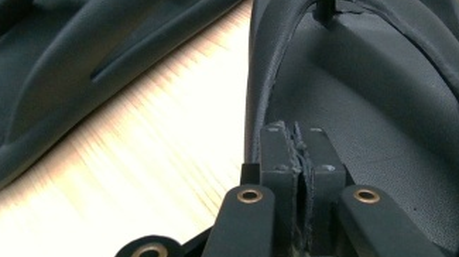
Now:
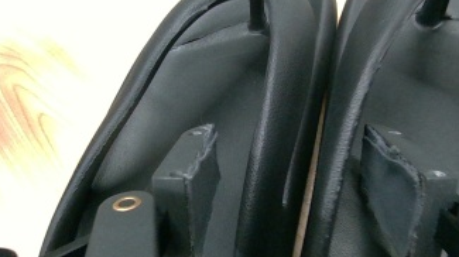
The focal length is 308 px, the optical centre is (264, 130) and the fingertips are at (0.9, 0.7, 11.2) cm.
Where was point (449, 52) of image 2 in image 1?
[344, 43]
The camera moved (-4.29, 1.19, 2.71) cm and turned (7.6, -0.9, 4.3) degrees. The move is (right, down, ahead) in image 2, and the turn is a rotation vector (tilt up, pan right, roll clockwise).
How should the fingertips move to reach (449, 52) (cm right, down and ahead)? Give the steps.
Match in image 1: (344, 43)
Lens distortion: small
Without the rotation = (344, 43) rotated by (-7.6, 0.9, -4.3) degrees = (342, 80)
Disparity in x = 342 − 449 = -107 px
Pixels from centre = 342 − 264 = 78 px
Depth = (focal length × move right − pixels from centre × move ahead) / disparity = (308 × (-4.29) − 78 × 2.71) / (-107) = (-1321.32 − 211.38) / (-107) = -1532.7 / (-107) = 14.3 cm
Right of the camera = (x − centre x) × depth / focal length = (449 − 264) × 14.3 / 308 = 8.6 cm
Down from the camera = (y − centre y) × depth / focal length = (52 − 130) × 14.3 / 308 = -3.6 cm
From the fingertips = (right, down, depth) − fingertips = (8.6, -3.6, 14.3) − (0.9, 0.7, 11.2) = (7.7, -4.3, 3.1) cm
Between the fingers? no
